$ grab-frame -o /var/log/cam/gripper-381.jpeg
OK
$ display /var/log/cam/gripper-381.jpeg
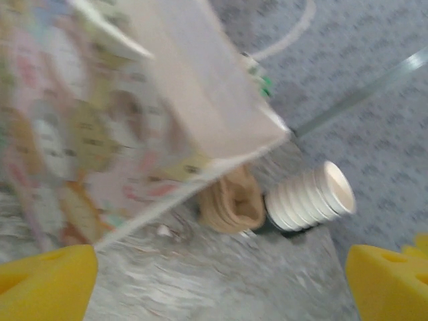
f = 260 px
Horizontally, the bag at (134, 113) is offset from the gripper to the left.
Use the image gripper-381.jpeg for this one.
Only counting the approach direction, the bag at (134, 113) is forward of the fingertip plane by 7.5 cm.
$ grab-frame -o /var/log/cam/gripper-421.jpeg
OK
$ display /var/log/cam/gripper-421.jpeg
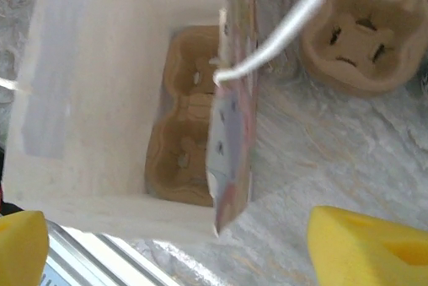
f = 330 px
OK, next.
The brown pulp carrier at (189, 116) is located 28.3 cm from the end effector's fingertips.
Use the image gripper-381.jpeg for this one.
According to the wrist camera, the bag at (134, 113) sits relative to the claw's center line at 3.2 cm up.
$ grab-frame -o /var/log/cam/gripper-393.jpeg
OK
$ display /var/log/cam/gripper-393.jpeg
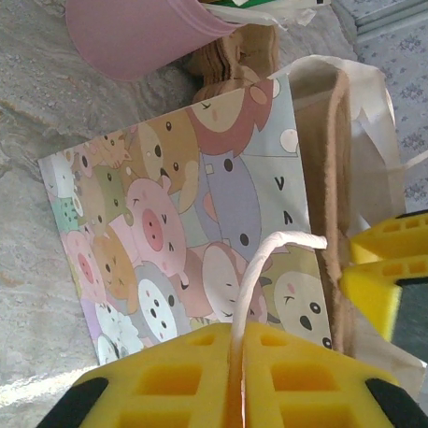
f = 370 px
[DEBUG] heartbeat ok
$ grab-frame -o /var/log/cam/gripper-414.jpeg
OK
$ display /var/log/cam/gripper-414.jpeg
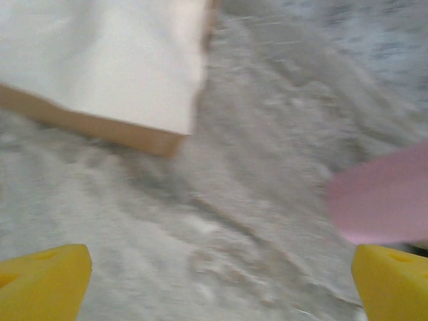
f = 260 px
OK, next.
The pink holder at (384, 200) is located 25.2 cm from the end effector's fingertips.
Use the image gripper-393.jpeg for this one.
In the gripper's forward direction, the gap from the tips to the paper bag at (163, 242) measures 11.8 cm.
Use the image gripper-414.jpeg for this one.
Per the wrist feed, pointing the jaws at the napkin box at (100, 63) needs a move up.
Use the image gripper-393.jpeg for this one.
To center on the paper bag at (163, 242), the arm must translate left.
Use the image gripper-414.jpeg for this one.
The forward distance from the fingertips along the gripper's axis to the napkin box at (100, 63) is 15.5 cm.
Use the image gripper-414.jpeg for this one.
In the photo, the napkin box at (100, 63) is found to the left of the gripper.
